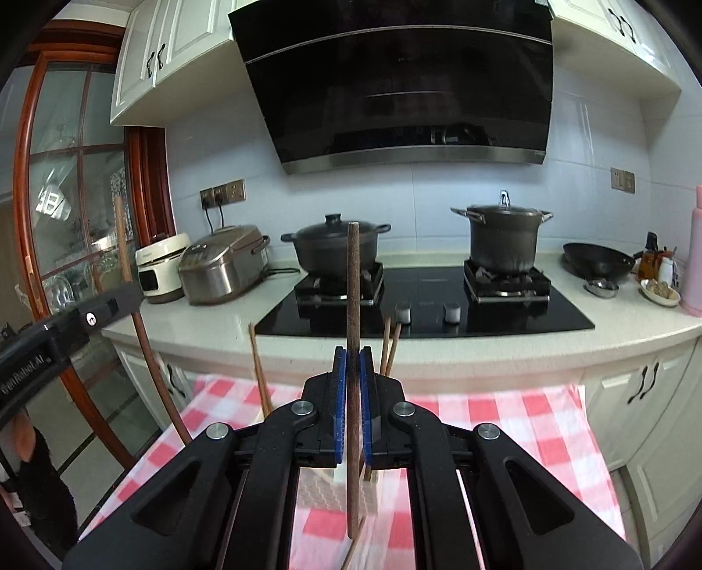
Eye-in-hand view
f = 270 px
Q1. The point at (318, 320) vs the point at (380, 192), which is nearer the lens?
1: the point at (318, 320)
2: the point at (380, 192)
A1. 1

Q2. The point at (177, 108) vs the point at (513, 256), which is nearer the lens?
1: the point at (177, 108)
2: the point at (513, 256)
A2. 2

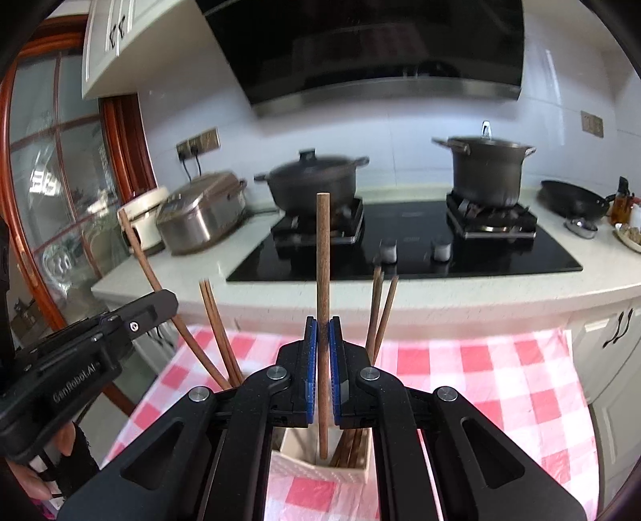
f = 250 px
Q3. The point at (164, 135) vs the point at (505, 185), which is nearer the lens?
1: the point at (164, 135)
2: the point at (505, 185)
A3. 2

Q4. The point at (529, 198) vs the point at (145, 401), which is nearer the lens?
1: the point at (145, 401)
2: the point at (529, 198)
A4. 1

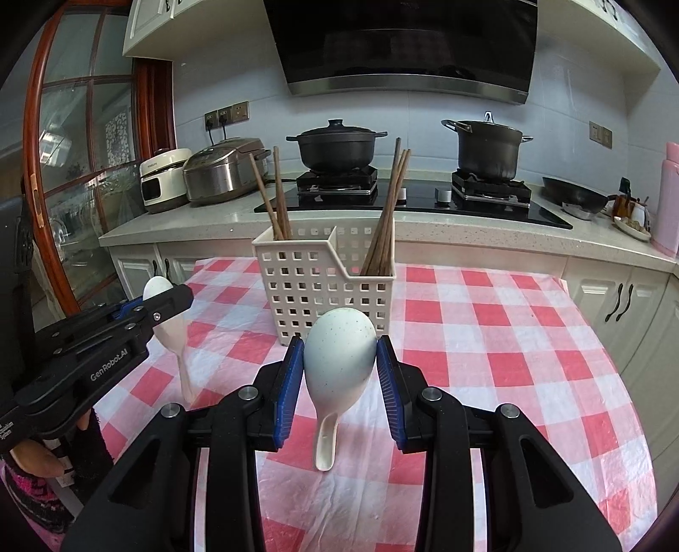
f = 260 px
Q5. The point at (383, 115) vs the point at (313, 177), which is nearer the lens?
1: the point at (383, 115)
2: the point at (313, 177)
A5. 2

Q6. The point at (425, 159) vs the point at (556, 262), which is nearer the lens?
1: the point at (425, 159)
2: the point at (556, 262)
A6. 2

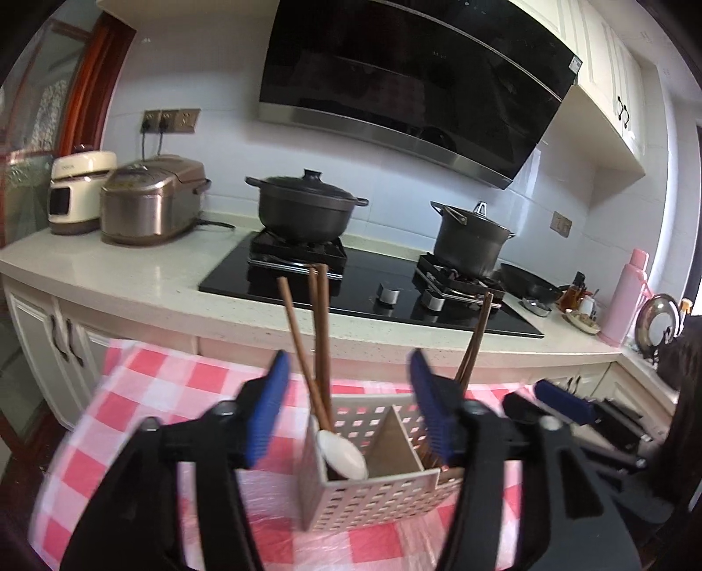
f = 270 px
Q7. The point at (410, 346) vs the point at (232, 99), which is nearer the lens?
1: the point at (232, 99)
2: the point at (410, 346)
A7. 2

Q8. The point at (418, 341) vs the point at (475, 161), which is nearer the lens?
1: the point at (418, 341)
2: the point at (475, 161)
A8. 1

